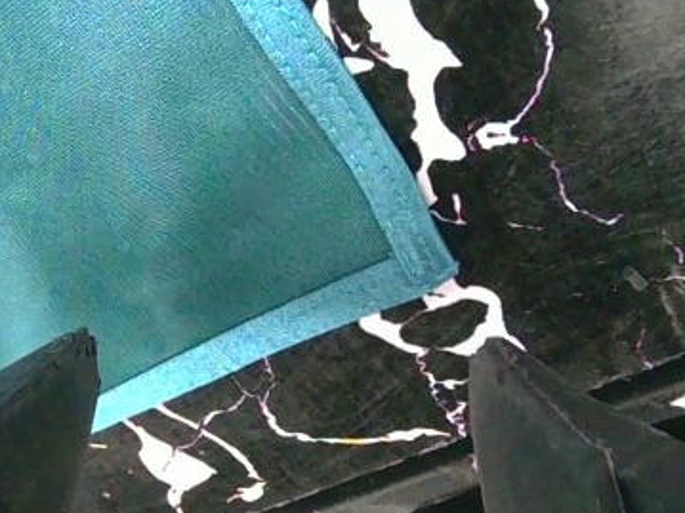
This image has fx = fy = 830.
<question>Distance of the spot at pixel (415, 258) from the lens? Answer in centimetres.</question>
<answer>15.2 centimetres</answer>
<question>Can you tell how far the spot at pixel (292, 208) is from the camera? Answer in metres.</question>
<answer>0.147 metres</answer>
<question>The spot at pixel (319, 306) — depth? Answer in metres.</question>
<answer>0.161 metres</answer>
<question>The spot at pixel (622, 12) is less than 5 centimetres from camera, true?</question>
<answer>Nope</answer>
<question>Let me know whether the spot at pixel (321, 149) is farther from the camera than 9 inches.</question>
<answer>Nope</answer>
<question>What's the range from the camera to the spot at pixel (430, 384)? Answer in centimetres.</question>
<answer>17.4 centimetres</answer>
